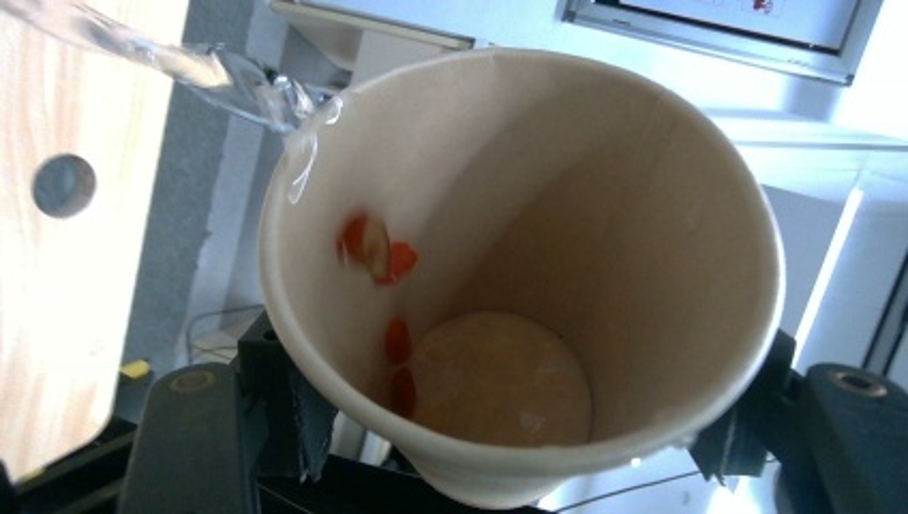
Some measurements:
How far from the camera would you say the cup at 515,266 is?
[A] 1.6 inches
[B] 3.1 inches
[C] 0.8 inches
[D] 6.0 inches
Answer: D
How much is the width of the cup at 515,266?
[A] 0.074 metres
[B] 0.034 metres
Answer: A
